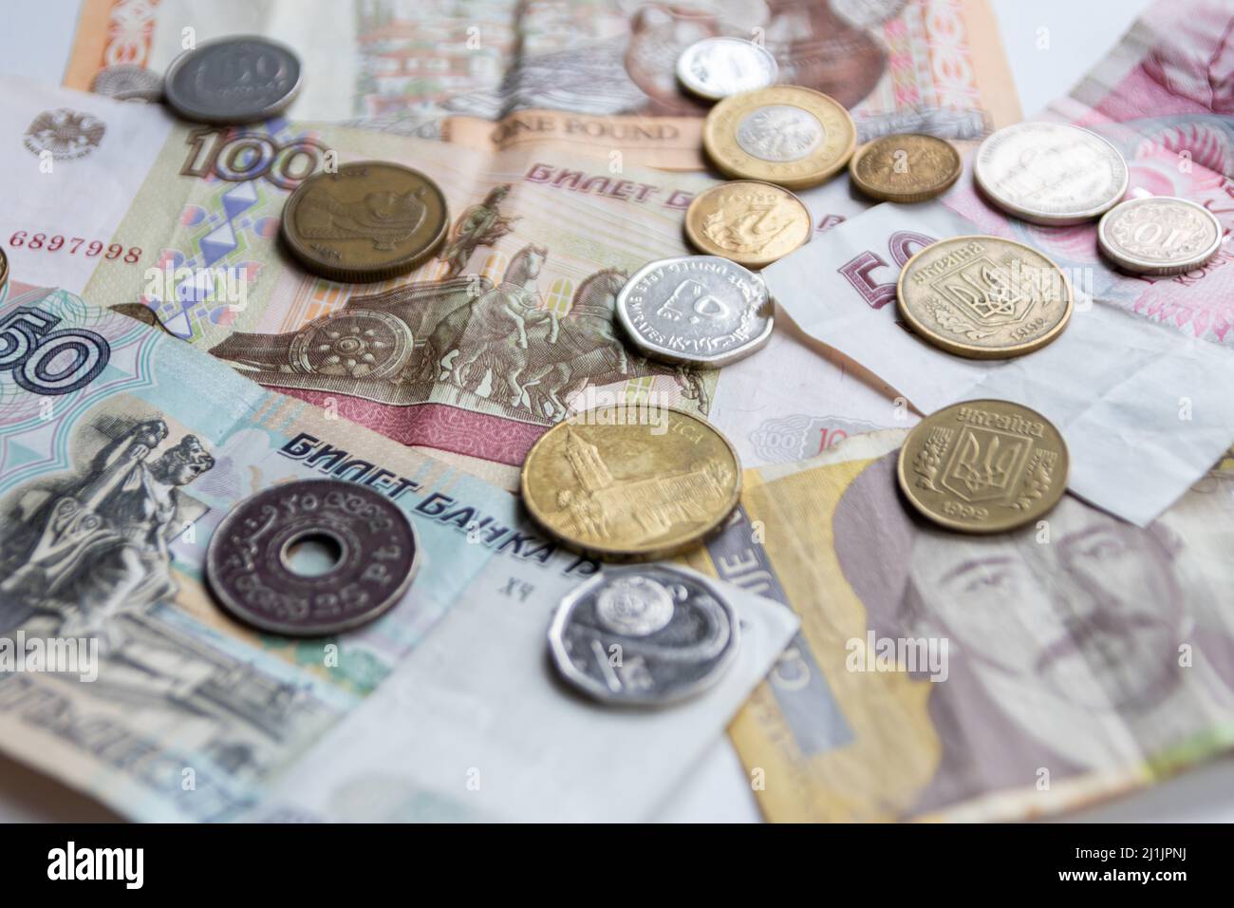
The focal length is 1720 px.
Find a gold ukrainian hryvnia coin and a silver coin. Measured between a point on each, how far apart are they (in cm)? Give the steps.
Gold ukrainian hryvnia coin: at (983, 466), depth ≈ 20.9 cm
Silver coin: at (340, 578), depth ≈ 19.9 cm
Offset in the image plane ≈ 7.8 cm
Depth offset = 20.9 - 19.9 = 1.0 cm
Distance = √(offset in the image plane² + depth offset²) = √(7.8² + 1.0²) = 7.9 cm
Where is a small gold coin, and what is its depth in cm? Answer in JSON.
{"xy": [632, 481], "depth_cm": 21.0}
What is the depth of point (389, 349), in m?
0.234
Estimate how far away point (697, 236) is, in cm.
24.2
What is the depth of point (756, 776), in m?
0.188
